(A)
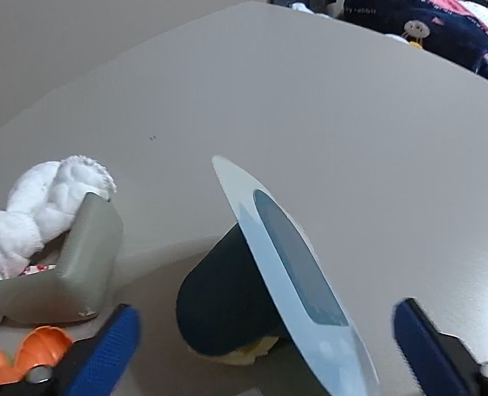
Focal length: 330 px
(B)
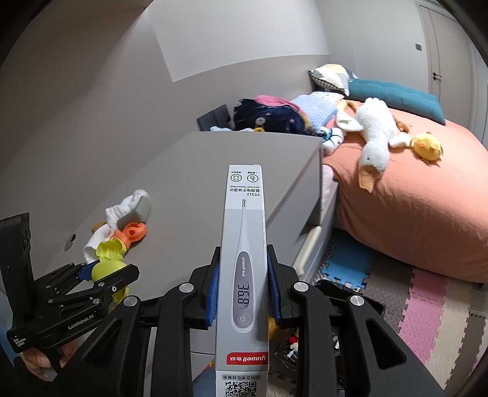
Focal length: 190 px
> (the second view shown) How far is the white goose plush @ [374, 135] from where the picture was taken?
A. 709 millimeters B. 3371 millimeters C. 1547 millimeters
A.
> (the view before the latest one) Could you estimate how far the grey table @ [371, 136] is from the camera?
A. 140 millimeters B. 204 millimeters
B.
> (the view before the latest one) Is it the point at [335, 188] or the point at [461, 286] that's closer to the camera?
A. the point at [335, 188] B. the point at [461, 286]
B.
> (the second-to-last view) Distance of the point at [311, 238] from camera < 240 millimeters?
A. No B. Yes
B.
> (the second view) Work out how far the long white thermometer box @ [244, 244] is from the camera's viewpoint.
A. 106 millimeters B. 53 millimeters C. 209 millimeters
A.
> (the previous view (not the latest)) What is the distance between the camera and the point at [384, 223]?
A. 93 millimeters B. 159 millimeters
B.
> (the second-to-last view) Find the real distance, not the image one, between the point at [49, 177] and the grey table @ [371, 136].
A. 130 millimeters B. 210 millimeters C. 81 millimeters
B.
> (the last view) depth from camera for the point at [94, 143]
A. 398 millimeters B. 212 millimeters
A.
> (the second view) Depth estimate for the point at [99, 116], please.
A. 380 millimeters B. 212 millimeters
A.
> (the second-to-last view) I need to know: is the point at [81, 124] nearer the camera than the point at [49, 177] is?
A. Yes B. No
B.
